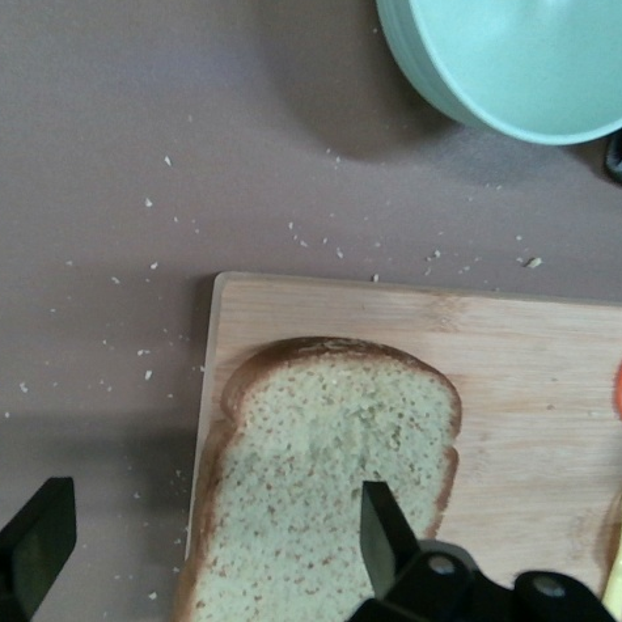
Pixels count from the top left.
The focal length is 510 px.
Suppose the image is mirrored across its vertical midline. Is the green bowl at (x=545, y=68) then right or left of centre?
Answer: Left.
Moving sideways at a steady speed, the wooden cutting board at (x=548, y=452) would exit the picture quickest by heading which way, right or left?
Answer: Right.
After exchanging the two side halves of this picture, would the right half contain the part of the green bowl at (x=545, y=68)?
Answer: No.
